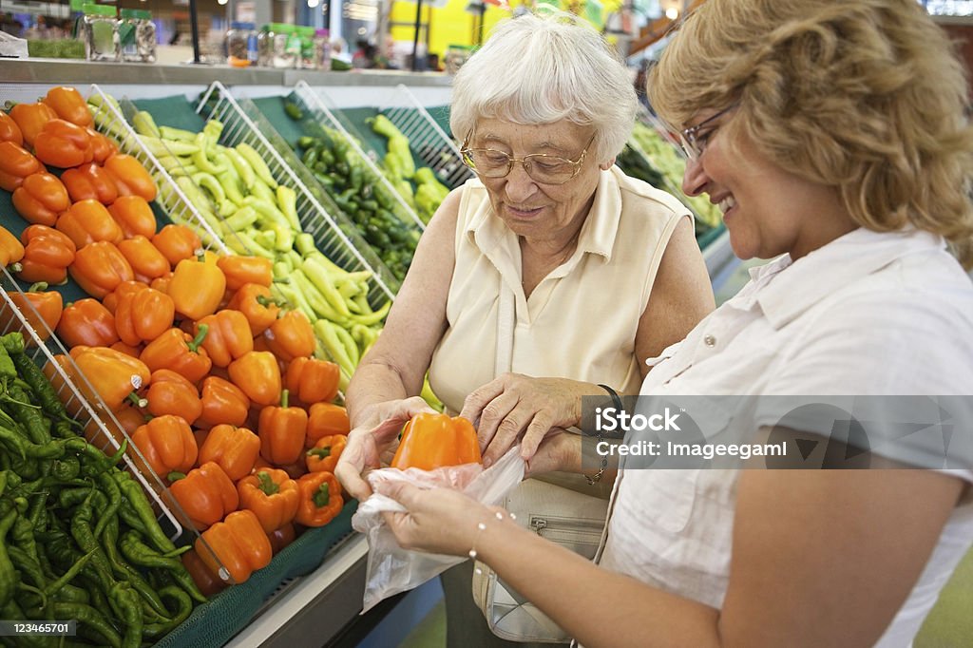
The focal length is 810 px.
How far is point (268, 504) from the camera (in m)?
2.07
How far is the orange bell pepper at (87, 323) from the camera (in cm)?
218.4
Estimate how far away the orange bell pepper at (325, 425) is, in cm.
241.0
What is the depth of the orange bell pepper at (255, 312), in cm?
250.0
